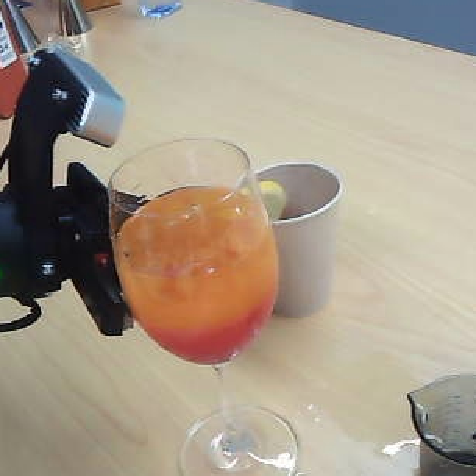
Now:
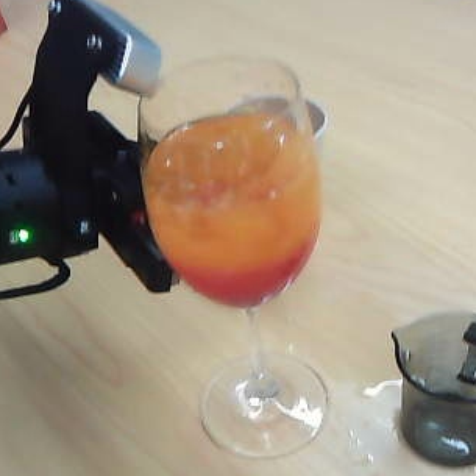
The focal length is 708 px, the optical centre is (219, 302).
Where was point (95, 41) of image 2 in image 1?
moved
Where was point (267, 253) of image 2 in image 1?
moved
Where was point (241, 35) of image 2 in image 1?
[257, 100]
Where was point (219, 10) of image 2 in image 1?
[236, 76]
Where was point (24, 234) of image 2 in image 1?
moved
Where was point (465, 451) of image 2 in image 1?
out of view
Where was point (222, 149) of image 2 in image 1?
moved
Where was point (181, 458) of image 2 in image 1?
out of view
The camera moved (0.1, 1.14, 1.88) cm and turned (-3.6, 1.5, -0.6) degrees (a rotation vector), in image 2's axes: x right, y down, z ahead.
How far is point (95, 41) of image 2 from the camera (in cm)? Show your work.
Same point in image 1: it moved, so can't triangulate
Depth ≈ 31.1 cm
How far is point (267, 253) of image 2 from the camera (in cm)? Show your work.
Same point in image 1: it moved, so can't triangulate
Depth ≈ 28.6 cm
